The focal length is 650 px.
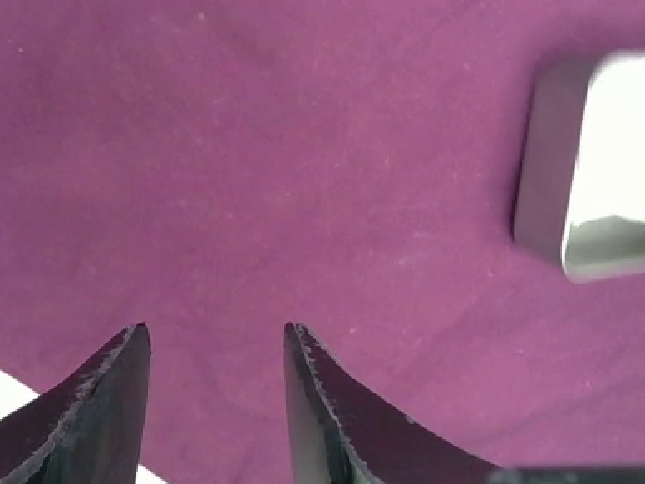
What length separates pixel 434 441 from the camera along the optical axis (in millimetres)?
86

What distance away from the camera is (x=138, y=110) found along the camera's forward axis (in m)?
0.203

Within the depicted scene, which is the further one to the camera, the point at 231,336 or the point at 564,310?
the point at 564,310

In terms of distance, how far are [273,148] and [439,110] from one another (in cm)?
7.0

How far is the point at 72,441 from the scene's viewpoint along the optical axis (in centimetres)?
8.1

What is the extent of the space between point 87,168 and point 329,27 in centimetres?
9.5

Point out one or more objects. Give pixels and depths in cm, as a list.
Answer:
- metal tray (619, 162): 29.1 cm

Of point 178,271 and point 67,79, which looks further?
point 178,271

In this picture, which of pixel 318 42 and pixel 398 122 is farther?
pixel 398 122

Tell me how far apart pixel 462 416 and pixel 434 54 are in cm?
18.9

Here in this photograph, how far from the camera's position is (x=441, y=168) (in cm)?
26.8

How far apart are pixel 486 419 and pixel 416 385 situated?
0.197ft

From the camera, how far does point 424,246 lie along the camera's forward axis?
0.924 ft

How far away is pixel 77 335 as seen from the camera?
0.226 meters

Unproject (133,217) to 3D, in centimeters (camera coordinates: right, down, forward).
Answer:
(-6.5, -0.9, 21.7)

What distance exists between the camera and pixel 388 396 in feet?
1.018

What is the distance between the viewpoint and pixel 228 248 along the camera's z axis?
239mm

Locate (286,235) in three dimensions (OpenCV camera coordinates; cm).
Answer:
(-1.4, -0.3, 24.8)
